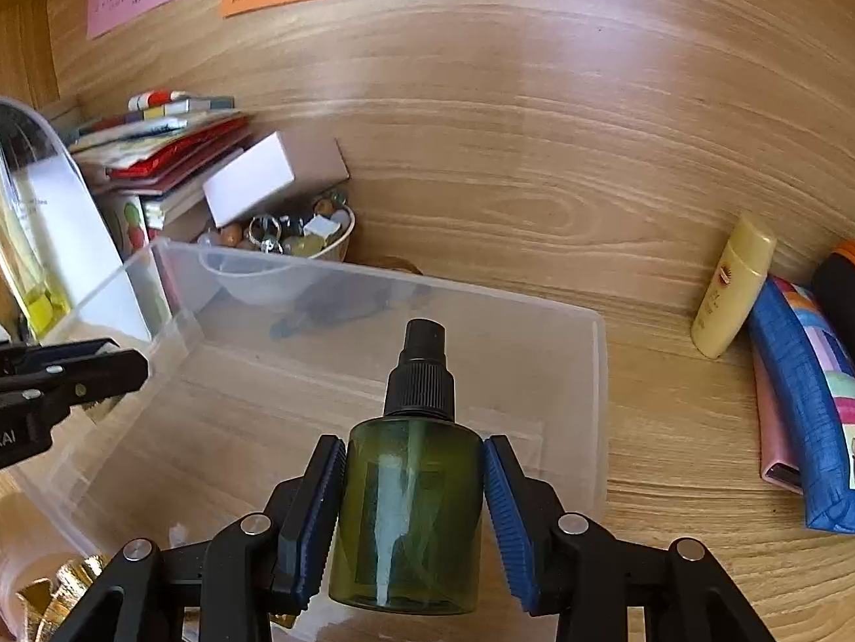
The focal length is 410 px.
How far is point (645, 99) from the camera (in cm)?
18.4
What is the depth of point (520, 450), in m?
0.193
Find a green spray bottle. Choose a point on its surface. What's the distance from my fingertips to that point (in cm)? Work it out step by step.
Where the fingertips would meet: pixel (413, 461), depth ~ 12.9 cm
Green spray bottle: pixel (407, 522), depth ~ 9.1 cm
Ahead = object depth - fingertip depth = 9.1 - 12.9 = -3.8 cm
Right of the fingertips ~ -0.2 cm
Down from the fingertips ~ 0.5 cm
Total distance = sqrt(ahead**2 + right**2 + down**2) = sqrt((-3.8)**2 + (-0.2)**2 + 0.5**2) = 3.8 cm
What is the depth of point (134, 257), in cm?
19.9
